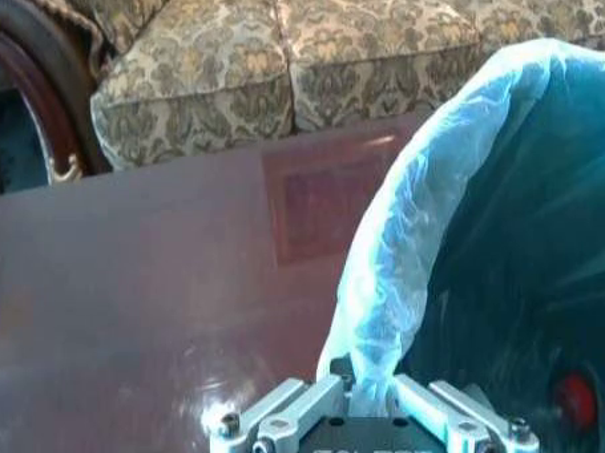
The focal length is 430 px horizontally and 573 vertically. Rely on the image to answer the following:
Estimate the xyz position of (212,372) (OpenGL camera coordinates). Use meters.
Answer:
(-0.111, -0.136, -0.548)

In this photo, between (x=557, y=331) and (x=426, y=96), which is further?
(x=426, y=96)

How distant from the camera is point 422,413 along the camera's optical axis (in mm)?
156

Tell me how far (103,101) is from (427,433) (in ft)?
3.898

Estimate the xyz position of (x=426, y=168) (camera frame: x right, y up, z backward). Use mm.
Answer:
(62, 22, -213)

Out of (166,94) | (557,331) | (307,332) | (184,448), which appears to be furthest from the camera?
(166,94)

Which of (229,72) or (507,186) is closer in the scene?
(507,186)

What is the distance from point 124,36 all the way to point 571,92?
47.87 inches

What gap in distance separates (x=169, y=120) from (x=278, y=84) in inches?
11.70

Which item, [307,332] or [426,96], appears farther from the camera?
[426,96]

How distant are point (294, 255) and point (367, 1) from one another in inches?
34.74

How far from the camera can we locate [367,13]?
1.262 m

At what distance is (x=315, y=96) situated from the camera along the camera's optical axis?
3.953 feet

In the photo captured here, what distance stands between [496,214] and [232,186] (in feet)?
1.839

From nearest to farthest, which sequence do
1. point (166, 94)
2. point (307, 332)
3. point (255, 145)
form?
1. point (307, 332)
2. point (255, 145)
3. point (166, 94)

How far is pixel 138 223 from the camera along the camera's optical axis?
739 mm

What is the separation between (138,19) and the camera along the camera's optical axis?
126.6 centimetres

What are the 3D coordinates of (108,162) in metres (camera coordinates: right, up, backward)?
(-0.537, 0.134, -1.249)

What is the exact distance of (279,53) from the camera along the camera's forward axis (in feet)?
3.956

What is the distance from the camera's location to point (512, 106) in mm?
235

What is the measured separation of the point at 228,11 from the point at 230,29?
0.110m

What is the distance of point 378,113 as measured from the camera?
124.6cm

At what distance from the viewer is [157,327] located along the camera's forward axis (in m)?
0.602
